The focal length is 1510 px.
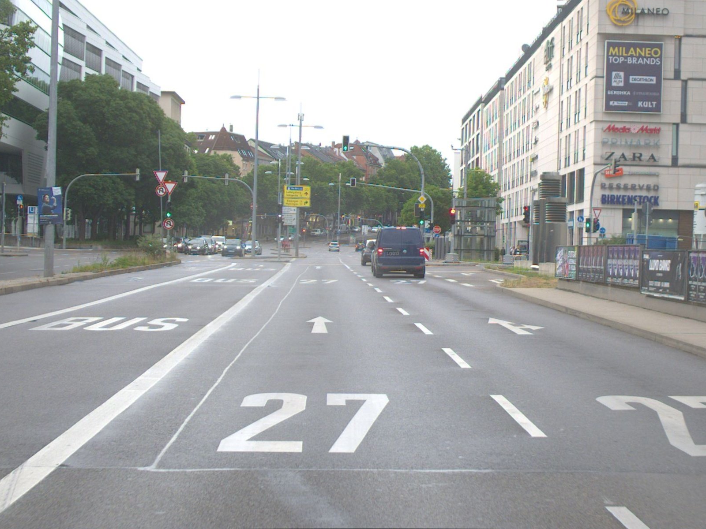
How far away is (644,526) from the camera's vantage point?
808cm

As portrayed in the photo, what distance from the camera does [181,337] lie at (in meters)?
22.3

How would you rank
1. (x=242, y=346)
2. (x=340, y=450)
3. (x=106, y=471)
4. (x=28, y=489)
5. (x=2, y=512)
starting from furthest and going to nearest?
(x=242, y=346), (x=340, y=450), (x=106, y=471), (x=28, y=489), (x=2, y=512)

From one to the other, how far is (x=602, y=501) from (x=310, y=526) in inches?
73.9

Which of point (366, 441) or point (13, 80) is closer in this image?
point (366, 441)

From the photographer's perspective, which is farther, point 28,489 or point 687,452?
point 687,452

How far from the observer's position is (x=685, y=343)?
21.1m

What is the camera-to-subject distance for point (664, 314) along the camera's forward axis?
1114 inches

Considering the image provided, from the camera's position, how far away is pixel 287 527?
8015 millimetres

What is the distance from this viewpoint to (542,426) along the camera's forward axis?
12339 millimetres

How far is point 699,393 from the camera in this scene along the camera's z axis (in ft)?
50.2

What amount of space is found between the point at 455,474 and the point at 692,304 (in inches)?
713

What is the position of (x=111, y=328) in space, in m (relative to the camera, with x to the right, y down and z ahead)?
(-3.88, 1.02, 24.38)

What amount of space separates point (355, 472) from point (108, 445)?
201cm

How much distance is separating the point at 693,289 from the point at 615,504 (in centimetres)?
1863

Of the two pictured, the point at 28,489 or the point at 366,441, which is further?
the point at 366,441

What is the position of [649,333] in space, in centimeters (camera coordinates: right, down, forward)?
(465, 108, 2372)

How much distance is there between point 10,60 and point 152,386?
6600 centimetres

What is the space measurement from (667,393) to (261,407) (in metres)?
4.35

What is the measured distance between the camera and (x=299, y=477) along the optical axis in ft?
31.5

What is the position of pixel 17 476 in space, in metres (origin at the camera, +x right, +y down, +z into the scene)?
(-2.11, 1.32, 9.50)

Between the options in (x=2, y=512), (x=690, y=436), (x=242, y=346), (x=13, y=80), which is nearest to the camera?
(x=2, y=512)

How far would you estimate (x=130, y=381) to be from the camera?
15.6 metres
